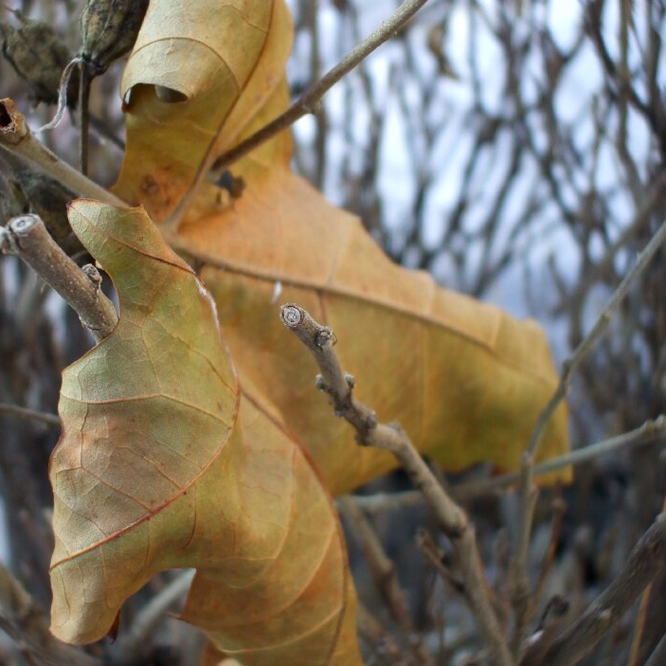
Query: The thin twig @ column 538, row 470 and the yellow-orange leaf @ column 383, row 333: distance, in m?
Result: 0.051 meters.
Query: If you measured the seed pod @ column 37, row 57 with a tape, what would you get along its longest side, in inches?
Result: 0.8 inches.
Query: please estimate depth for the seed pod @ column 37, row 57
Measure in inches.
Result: 9.9 inches.
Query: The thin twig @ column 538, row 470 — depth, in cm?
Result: 30.2 centimeters.
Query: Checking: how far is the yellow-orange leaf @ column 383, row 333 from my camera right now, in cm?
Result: 28.4 centimeters.
